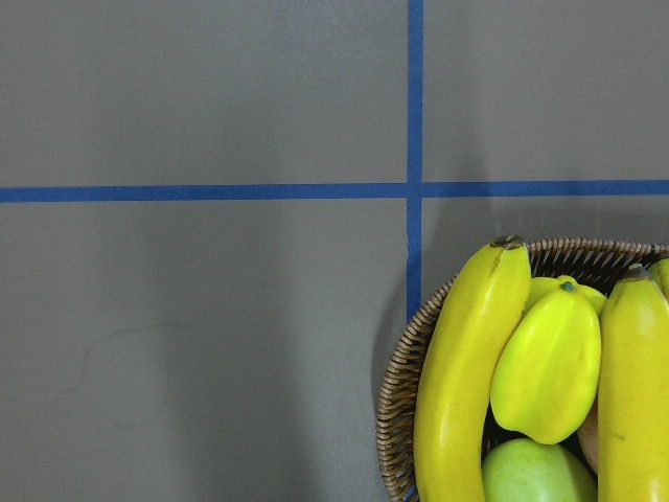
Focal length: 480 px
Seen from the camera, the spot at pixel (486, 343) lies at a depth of 10.2 inches.
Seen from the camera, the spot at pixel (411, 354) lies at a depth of 11.7 inches.
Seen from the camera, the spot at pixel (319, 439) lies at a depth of 13.2 inches.
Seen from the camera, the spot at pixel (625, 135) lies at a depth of 12.6 inches.
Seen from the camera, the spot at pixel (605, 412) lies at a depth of 9.5 inches.
